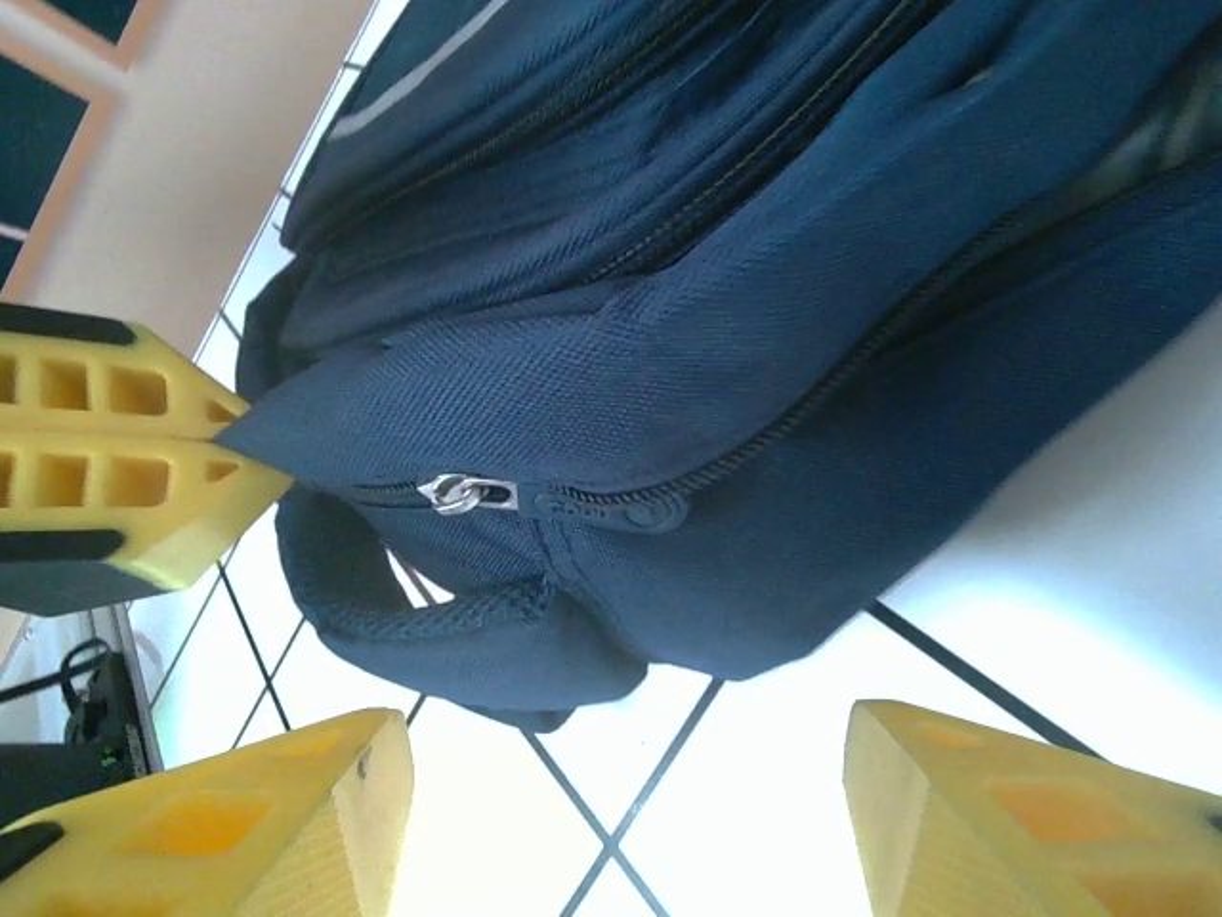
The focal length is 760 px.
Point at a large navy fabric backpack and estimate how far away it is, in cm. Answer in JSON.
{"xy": [676, 310], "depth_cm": 8.9}
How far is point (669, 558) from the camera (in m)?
0.136
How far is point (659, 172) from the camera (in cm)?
10.5
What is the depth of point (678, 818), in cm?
20.4
